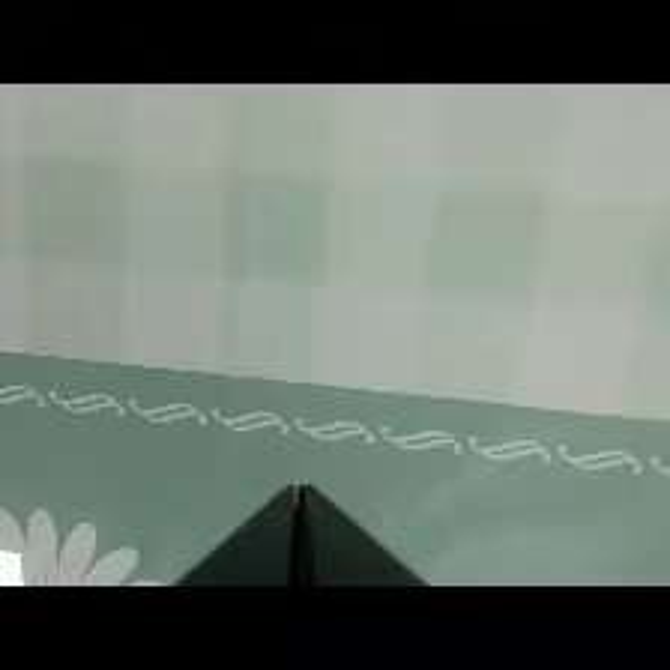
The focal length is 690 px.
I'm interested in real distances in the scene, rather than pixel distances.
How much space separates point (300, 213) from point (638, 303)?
0.437 ft

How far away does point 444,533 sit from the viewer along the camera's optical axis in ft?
0.990

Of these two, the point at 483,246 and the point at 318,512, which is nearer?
the point at 318,512

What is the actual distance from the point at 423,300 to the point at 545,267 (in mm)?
47

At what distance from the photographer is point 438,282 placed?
0.268 metres

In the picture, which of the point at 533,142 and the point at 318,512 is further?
the point at 533,142

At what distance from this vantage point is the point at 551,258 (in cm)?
26.0

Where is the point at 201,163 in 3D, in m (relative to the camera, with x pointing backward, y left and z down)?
(-0.265, 0.034, -0.081)

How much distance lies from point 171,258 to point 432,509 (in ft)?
0.506

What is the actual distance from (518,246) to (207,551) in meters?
0.191

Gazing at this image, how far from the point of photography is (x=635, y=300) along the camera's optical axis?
26.1 centimetres

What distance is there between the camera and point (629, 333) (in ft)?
0.870

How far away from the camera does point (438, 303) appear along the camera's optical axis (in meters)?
0.271

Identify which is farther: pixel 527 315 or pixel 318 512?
pixel 527 315

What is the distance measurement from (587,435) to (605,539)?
0.163ft

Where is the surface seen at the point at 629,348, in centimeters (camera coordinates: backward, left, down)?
(-26.7, -13.1, -0.9)

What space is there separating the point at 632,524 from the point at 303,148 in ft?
0.675

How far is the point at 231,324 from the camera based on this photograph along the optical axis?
0.284 m

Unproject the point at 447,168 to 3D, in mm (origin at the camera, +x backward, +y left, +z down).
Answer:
(-255, -58, -76)

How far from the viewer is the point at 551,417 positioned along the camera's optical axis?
27.9cm

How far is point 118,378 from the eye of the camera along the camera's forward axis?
11.72 inches
